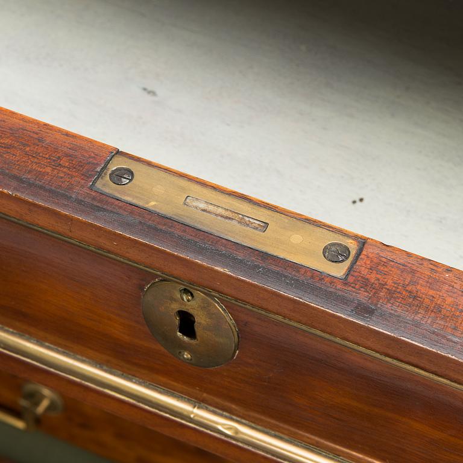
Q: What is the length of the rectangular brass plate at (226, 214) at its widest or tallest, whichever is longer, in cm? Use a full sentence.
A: The length of the rectangular brass plate at (226, 214) is about 6.6 cm.
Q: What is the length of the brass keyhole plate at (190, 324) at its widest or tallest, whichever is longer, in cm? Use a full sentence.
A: The length of the brass keyhole plate at (190, 324) is about 3.0 cm.
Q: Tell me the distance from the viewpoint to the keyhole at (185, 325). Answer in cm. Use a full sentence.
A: The depth of the keyhole at (185, 325) is 28.9 cm.
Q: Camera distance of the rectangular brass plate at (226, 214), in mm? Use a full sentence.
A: The estimated depth of the rectangular brass plate at (226, 214) from the camera is 266 mm.
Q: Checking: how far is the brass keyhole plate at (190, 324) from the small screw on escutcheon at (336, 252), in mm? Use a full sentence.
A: The estimated distance from the small screw on escutcheon at (336, 252) to the brass keyhole plate at (190, 324) is 51 mm.
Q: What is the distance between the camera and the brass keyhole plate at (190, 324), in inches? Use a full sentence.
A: The brass keyhole plate at (190, 324) sits 11.4 in from the camera.
